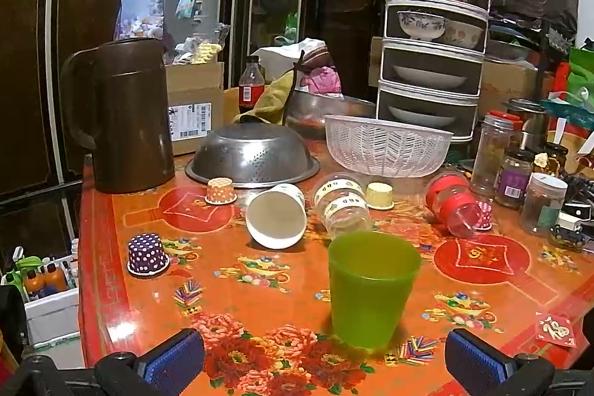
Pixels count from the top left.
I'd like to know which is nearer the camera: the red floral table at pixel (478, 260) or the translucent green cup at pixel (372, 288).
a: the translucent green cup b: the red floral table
a
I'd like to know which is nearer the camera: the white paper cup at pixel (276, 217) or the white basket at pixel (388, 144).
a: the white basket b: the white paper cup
b
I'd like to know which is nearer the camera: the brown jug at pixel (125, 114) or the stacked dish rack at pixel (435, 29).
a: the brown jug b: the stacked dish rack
a
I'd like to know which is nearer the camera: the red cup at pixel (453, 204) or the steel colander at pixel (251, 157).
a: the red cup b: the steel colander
a
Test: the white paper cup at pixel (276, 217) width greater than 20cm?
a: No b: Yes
a
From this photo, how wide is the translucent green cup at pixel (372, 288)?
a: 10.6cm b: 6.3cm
b
